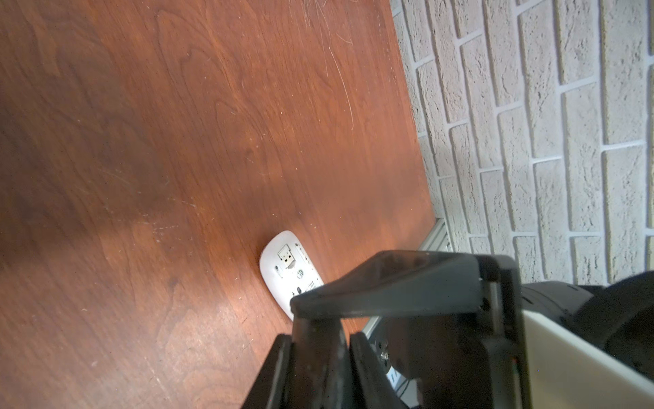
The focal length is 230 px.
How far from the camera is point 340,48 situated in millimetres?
366

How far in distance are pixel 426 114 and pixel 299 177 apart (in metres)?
0.43

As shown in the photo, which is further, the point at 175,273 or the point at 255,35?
the point at 255,35

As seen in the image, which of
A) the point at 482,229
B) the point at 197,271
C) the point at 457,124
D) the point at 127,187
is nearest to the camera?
the point at 127,187

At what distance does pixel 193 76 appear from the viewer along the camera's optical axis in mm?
211

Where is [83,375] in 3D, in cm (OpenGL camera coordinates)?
(-16.0, -10.3, -15.3)

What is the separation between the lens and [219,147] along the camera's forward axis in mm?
223

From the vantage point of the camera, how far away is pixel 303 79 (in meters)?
0.31

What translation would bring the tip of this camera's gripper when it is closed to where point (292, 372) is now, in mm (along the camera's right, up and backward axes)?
(-9, 3, 23)

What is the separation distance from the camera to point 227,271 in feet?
0.73

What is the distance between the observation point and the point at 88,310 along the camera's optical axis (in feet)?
0.51

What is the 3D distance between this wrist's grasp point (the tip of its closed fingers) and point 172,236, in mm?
162

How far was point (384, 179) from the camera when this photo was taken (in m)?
0.44

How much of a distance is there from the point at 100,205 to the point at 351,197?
289 mm

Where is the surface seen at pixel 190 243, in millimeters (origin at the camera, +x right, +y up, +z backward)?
(-116, -27, -201)

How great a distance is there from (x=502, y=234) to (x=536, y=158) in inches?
7.20

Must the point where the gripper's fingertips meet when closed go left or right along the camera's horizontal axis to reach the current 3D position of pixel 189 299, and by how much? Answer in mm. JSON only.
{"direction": "left", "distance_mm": 115}

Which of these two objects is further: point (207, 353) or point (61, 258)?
point (207, 353)

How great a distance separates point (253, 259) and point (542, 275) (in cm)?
66.9

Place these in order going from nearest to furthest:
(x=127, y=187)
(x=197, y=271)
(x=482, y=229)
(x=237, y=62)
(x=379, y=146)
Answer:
(x=127, y=187) < (x=197, y=271) < (x=237, y=62) < (x=379, y=146) < (x=482, y=229)

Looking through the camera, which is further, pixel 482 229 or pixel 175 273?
pixel 482 229

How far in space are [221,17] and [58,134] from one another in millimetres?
174

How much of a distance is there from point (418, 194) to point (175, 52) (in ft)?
1.66

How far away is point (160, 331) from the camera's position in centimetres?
18.3

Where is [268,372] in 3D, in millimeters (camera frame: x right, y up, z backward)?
(-16, -46, -70)

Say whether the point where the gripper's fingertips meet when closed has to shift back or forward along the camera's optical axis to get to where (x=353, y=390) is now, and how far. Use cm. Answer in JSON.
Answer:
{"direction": "back", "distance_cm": 2.5}

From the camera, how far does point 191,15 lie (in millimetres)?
213
